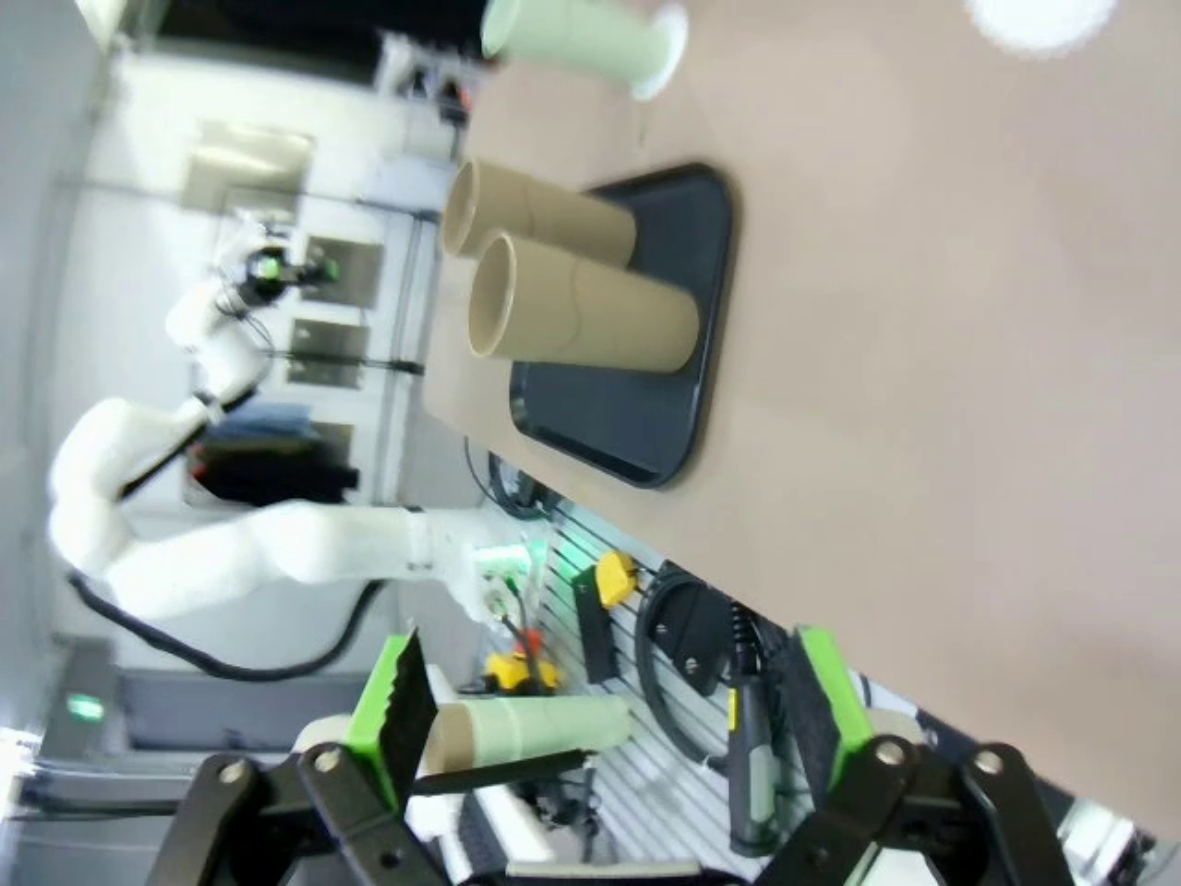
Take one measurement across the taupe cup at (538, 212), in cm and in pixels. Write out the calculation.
True size ≈ 16.5 cm
Endpoints: (446, 206), (632, 219)
Size in pixels = √((632 - 446)² + (219 - 206)²) = 186 px
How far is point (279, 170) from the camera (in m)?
3.536
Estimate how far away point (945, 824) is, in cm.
8.4
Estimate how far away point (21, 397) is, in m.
2.729
